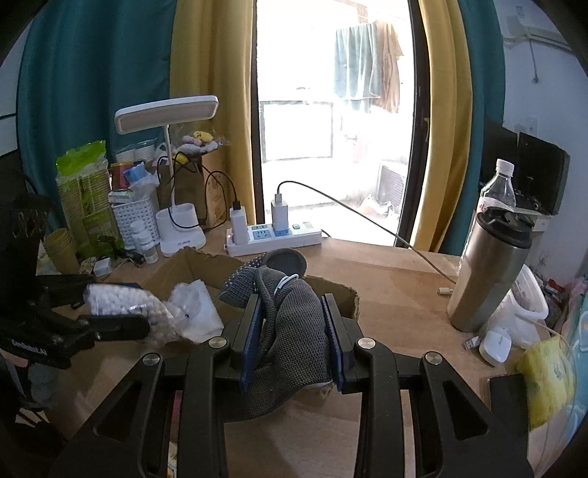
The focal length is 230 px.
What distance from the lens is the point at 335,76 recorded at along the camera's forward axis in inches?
52.15

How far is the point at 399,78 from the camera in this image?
109.4 centimetres

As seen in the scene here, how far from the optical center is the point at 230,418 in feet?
0.239

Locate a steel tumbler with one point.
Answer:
(489,272)

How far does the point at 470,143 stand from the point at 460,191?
0.700ft

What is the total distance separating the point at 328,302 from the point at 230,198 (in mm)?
530

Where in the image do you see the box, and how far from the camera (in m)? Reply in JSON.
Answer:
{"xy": [191, 265], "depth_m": 0.331}

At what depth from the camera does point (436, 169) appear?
2.329ft

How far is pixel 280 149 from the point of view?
6.175 feet

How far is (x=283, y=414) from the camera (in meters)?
0.179

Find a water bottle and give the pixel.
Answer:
[496,188]

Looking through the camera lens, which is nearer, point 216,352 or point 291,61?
point 216,352

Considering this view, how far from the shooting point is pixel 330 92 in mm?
1424

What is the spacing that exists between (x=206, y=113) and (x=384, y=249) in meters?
0.406

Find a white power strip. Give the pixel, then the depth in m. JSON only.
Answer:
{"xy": [276, 239], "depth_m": 0.428}

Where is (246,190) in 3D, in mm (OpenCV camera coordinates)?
(-120, -137, 601)

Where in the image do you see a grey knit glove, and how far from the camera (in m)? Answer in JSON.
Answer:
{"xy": [290, 331], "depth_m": 0.092}

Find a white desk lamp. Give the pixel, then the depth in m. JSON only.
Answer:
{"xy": [173, 121], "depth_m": 0.269}

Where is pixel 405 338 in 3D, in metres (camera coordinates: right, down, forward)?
(0.150, 0.127, 0.248)

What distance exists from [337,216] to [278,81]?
1287mm

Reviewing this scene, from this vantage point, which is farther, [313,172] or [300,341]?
[313,172]

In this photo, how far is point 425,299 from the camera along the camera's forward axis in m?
0.302

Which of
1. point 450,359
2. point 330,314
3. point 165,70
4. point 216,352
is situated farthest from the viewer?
point 165,70
